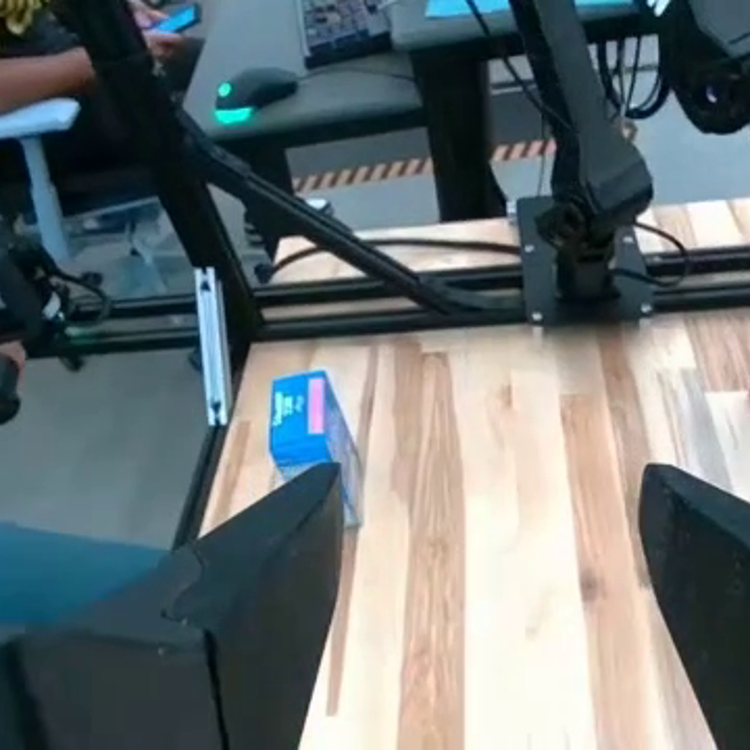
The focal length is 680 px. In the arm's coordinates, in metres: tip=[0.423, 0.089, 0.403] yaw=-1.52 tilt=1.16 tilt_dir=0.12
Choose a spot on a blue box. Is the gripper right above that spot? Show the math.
Blue box: pixel (305, 423)
Going straight down, the gripper lands: below the picture
Gap right in the picture ≈ -0.149 m
Gap up in the picture ≈ 0.267 m
Picture right, in the arm's axes = (cos(yaw), sin(yaw)) = (cos(-1.52), sin(-1.52)) = (0.051, -0.999)
Picture up, in the arm's axes = (-sin(yaw), cos(yaw)) = (0.999, 0.051)
Move = gap right * picture right + gap up * picture up = -0.149 * (0.051, -0.999) + 0.267 * (0.999, 0.051) = (0.259, 0.162) m
Target = tip + move = (0.423, 0.089) + (0.259, 0.162) = (0.682, 0.251) m
Length of the move = sqrt(0.259^2 + 0.162^2) = 0.305 m
Lined up (within 0.02 m)? 0.305 >= 0.02, so no
